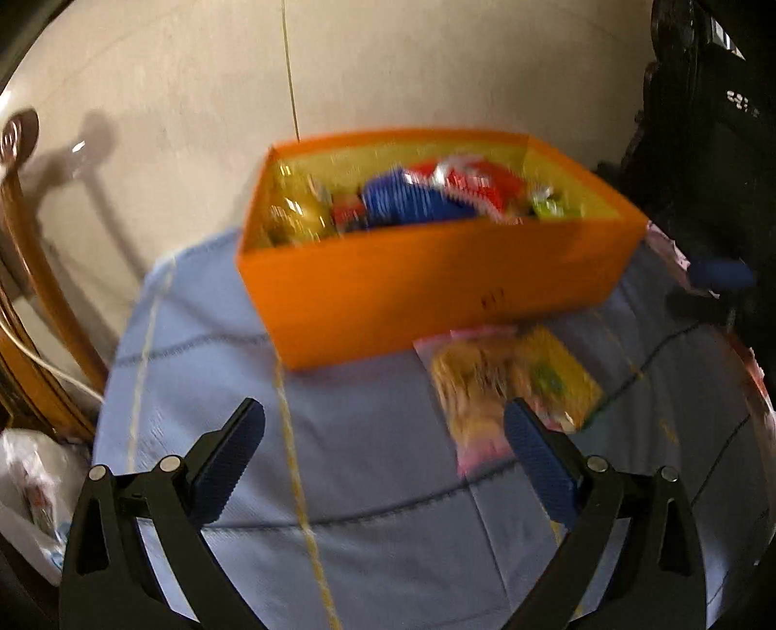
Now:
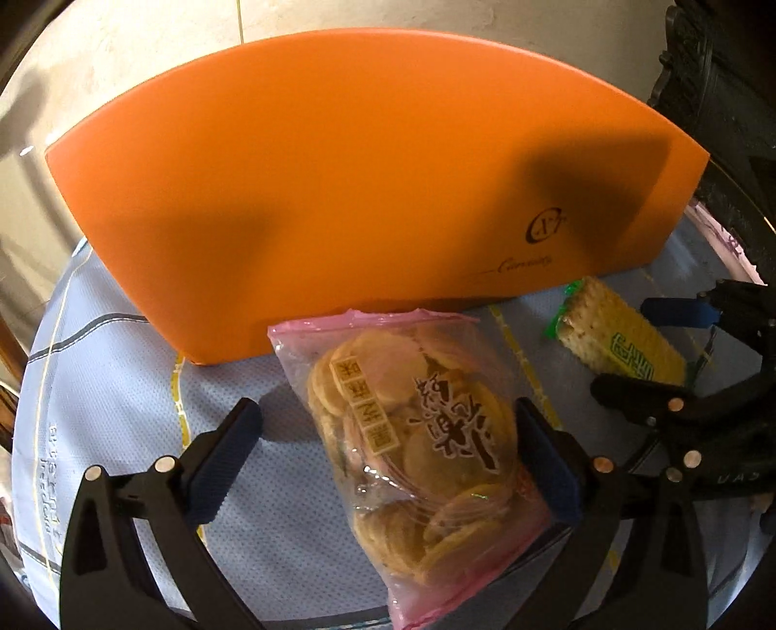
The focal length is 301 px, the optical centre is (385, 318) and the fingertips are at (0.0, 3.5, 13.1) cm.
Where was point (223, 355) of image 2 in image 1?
[316, 362]
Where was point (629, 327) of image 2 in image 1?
[557, 360]
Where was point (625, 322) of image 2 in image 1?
[555, 357]
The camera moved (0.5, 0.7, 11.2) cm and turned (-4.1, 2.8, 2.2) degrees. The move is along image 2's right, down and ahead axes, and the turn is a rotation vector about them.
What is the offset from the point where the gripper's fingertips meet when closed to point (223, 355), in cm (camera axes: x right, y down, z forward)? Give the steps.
Match in image 1: (316, 362)
Lens distortion: too large to triangulate
Estimated depth: about 11.9 cm
Right of the camera: about -7.2 cm
Down from the camera: about 1.6 cm
Offset = (right, down, depth) - fingertips = (-7.2, 1.6, 11.9) - (0.0, 3.5, 13.1) = (-7.2, -1.9, -1.2) cm
If I closed now, would that point be between the fingertips? no
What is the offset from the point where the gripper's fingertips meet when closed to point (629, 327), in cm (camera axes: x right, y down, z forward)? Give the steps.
Match in image 1: (557, 360)
Lens distortion: too large to triangulate
Estimated depth: about 12.6 cm
Right of the camera: about 13.6 cm
Down from the camera: about 0.5 cm
Offset = (right, down, depth) - fingertips = (13.6, 0.5, 12.6) - (0.0, 3.5, 13.1) = (13.6, -3.0, -0.5) cm
If I closed now, would that point be between the fingertips? no
